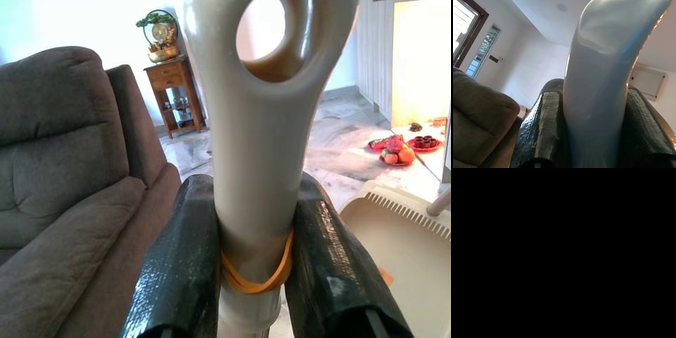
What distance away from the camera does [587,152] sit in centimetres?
6.3

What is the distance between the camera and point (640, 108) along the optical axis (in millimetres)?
62

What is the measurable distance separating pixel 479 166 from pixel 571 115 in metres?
1.043

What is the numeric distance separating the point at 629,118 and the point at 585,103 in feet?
0.051

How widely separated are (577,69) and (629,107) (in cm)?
2.2

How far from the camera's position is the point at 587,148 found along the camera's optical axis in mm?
63

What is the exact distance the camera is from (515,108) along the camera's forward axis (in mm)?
1023

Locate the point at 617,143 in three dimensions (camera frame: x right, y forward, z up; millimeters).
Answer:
(18, 64, -21)

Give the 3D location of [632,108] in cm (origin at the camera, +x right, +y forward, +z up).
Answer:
(2.3, 6.3, -0.8)

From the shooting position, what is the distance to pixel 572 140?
63mm

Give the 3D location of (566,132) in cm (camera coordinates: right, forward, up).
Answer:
(0.0, 6.0, -1.6)

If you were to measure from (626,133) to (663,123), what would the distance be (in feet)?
0.038

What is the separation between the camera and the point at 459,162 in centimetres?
85.2

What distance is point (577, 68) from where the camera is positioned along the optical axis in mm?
61

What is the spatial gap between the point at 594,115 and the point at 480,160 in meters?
1.020

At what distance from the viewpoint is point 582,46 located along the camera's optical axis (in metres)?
0.062

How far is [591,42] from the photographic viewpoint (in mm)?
62
